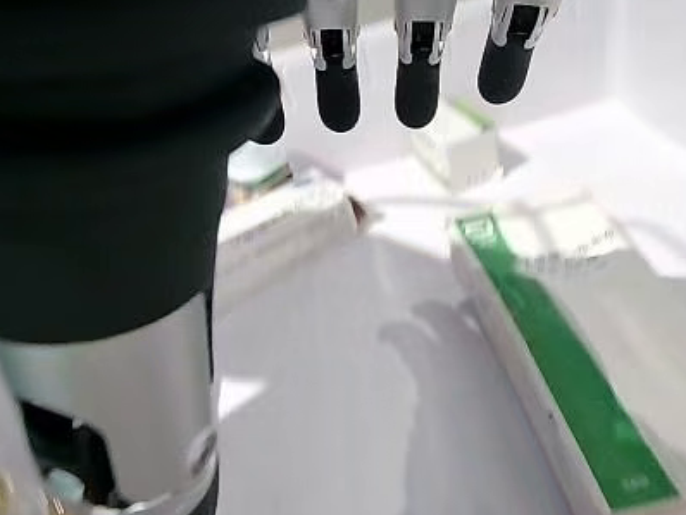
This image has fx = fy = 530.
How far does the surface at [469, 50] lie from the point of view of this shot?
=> about 37.8 centimetres
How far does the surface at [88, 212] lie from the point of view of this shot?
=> about 5.1 centimetres
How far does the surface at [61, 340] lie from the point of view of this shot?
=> about 5.9 centimetres
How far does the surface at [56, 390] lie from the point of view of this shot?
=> about 6.3 centimetres
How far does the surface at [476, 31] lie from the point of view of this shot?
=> about 37.2 centimetres
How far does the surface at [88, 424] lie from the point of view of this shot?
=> about 6.7 centimetres
